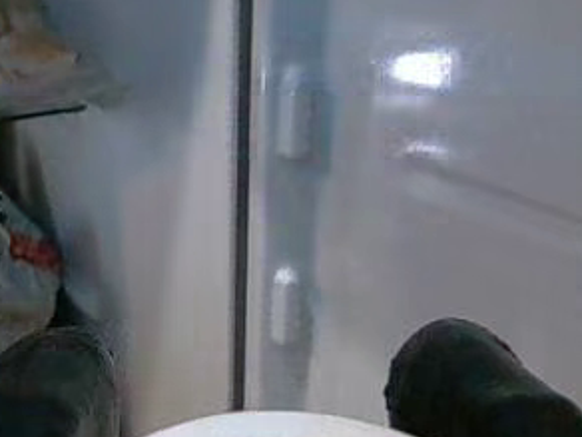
Which object has the greater depth, the point at column 339, row 324 or the point at column 515, row 28?
Answer: the point at column 339, row 324
Which object has the greater depth, the point at column 555, row 284 or the point at column 385, row 50?
Answer: the point at column 385, row 50
Which object has the greater depth, the point at column 248, row 76 or the point at column 417, row 118?
Answer: the point at column 248, row 76
Estimate how far from the lens the point at column 222, row 6 is.
Answer: about 36.1cm
